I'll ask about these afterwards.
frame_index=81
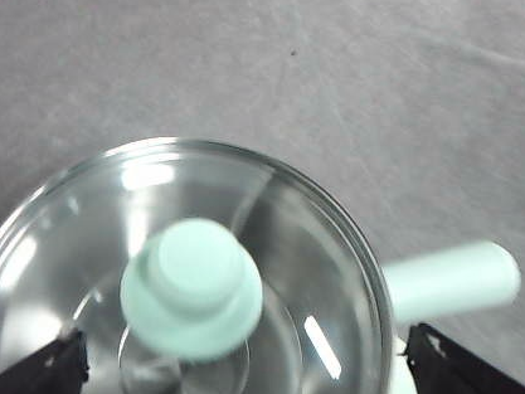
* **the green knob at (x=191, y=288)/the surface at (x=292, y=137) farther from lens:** The surface at (x=292, y=137).
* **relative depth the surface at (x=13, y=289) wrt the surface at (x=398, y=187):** -22.9 cm.
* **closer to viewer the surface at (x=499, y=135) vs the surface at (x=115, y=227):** The surface at (x=115, y=227).
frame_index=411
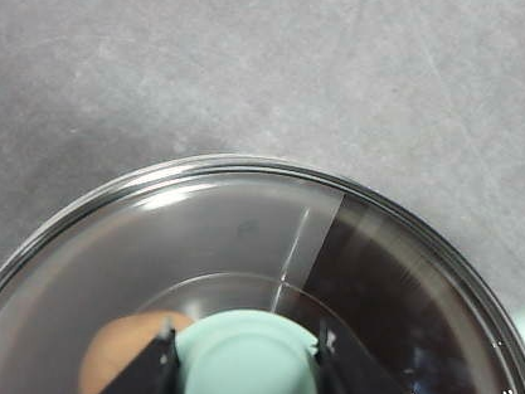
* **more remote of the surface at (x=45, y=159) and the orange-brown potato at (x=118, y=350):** The surface at (x=45, y=159).
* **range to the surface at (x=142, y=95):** 35.3 cm.
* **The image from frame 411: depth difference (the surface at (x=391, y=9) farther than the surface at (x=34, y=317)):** 23.5 cm.
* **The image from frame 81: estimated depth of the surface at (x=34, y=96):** 43.3 cm.
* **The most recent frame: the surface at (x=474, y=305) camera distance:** 16.4 cm.
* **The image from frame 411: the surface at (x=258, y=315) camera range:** 11.0 cm.
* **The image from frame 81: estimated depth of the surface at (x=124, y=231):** 23.8 cm.
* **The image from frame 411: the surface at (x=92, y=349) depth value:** 16.8 cm.
